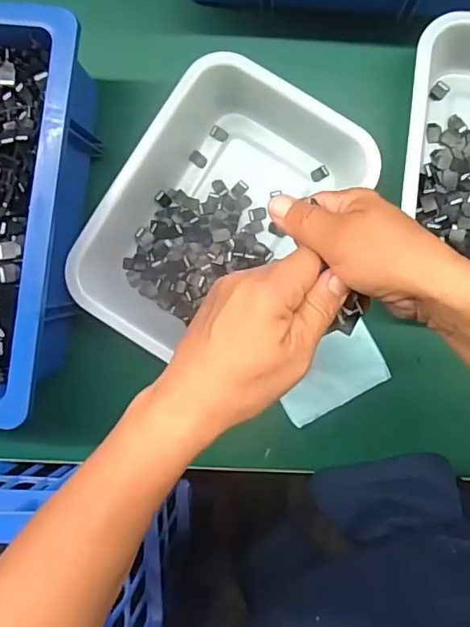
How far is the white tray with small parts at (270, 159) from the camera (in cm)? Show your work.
Edge pixels: (306, 94), (138, 346)
Physical span ~ 26.8 cm
Apparent span = sqrt((306 - 138)**2 + (346 - 94)**2) = 303 px
Focal length ~ 510 px
Distance = focal length * physical span / apparent span = 510 * 26.8 / 303 = 45.1 cm
